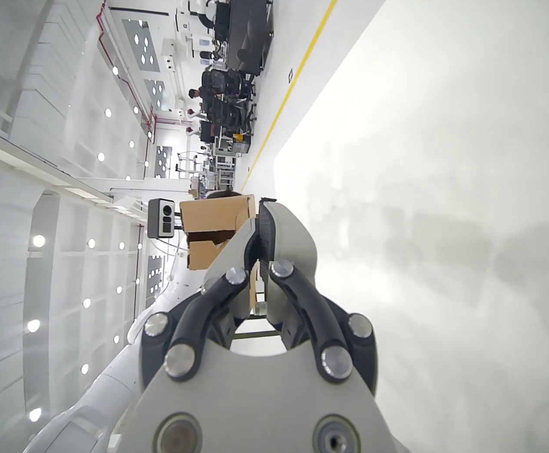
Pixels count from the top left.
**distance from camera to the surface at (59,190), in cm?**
324.0cm.

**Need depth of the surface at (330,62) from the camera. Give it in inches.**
60.3in.

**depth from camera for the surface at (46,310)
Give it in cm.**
313.7cm.

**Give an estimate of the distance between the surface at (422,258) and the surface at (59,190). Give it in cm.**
493.9cm.

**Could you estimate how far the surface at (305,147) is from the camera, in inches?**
20.9in.

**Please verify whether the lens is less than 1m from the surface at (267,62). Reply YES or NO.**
NO.

